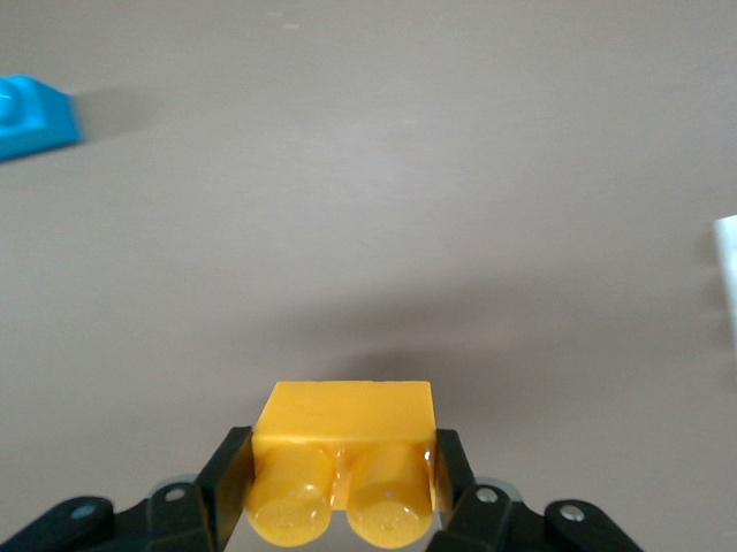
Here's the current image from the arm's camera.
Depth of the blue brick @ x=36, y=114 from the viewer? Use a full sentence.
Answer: Seen from the camera, the blue brick @ x=36, y=114 lies at a depth of 10 inches.
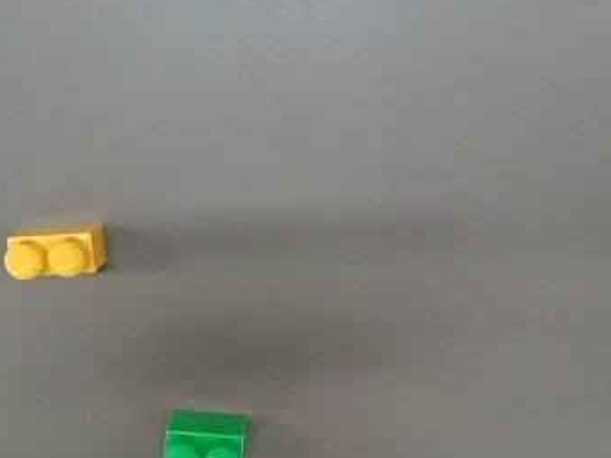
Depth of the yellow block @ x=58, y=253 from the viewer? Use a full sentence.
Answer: Seen from the camera, the yellow block @ x=58, y=253 lies at a depth of 19 inches.
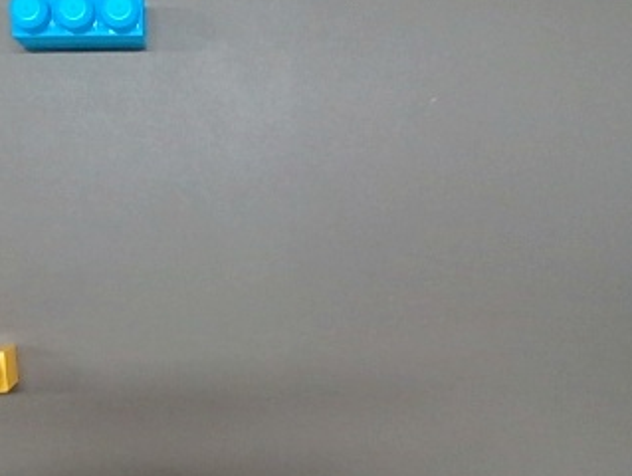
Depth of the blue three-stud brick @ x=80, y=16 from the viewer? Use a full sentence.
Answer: Seen from the camera, the blue three-stud brick @ x=80, y=16 lies at a depth of 21 inches.
